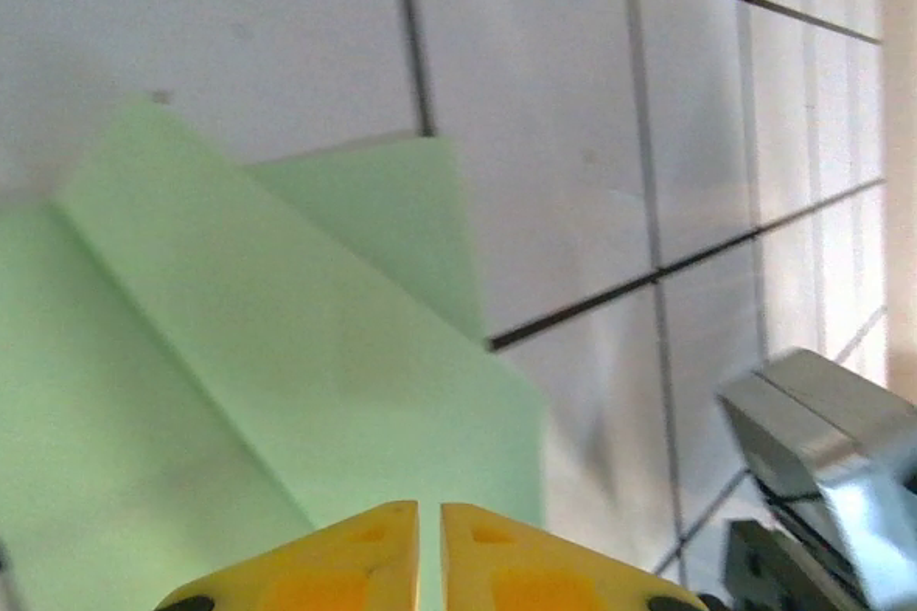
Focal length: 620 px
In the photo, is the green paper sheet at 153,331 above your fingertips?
yes
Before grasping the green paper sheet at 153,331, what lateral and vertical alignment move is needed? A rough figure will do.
4 centimetres to the left, 3 centimetres up
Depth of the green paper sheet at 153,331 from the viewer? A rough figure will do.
9 centimetres
